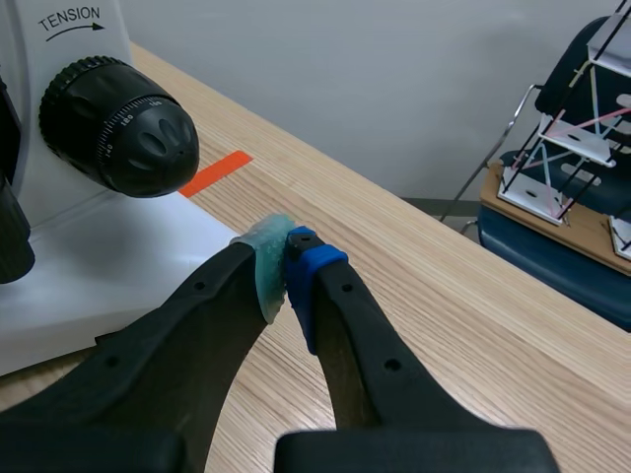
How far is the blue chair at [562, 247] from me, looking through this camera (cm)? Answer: 92.2
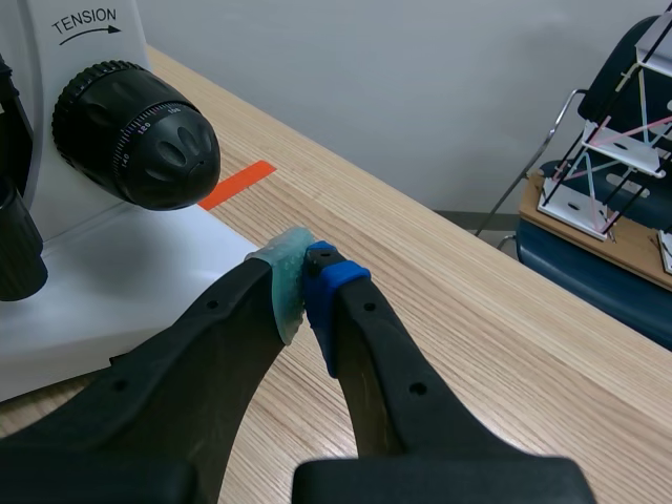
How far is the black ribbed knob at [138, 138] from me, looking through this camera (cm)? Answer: 15.8
